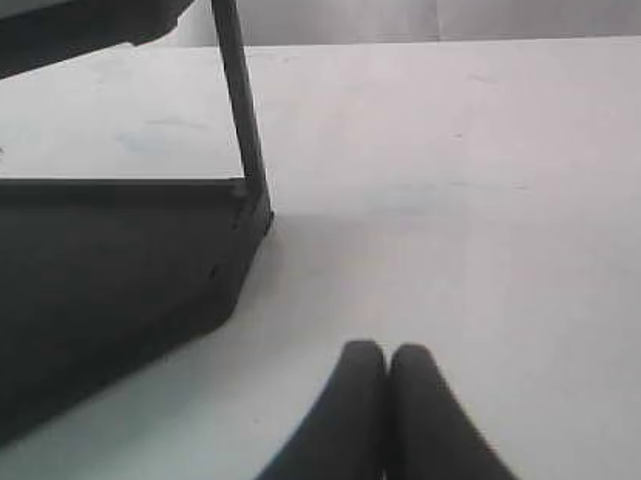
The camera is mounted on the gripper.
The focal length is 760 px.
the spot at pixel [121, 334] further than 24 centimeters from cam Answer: Yes
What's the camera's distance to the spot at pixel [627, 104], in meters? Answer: It's roughly 0.547 meters from the lens.
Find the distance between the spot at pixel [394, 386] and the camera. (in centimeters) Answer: It's roughly 10.0 centimeters from the lens.
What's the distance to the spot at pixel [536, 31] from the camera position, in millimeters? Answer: I'd say 742 millimeters.
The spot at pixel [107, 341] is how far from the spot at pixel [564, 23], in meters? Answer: Roughly 0.555 meters in a straight line.
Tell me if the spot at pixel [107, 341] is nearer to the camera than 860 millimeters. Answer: Yes
